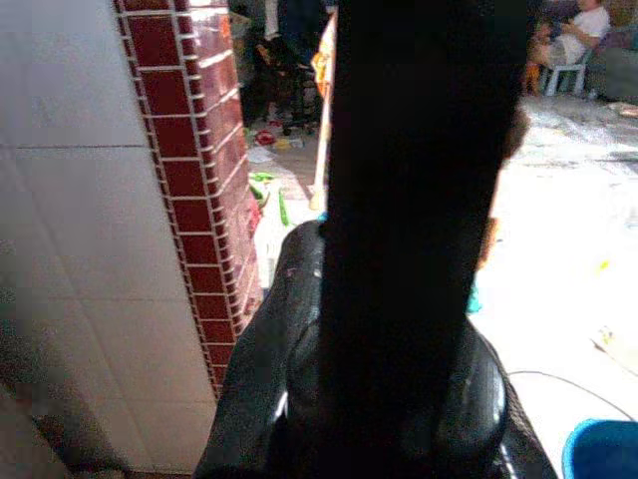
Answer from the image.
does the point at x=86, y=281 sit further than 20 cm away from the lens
yes
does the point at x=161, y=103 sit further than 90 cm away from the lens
no
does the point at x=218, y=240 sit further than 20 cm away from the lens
yes
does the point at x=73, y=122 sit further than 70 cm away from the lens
no
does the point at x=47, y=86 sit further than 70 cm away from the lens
no
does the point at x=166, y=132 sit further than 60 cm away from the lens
no
